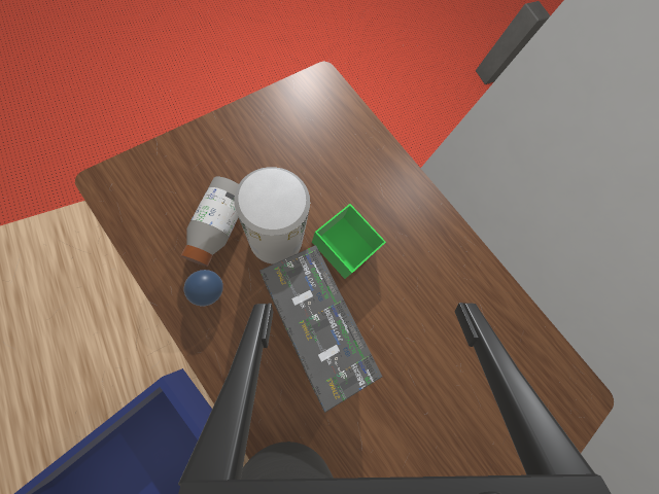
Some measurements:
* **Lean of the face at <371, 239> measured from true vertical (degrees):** 1
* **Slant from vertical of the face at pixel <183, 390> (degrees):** 0
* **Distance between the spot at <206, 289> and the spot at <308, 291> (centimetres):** 11.7
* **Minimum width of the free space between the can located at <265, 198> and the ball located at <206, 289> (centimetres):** 4.7
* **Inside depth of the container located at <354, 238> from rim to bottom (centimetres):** 4.0
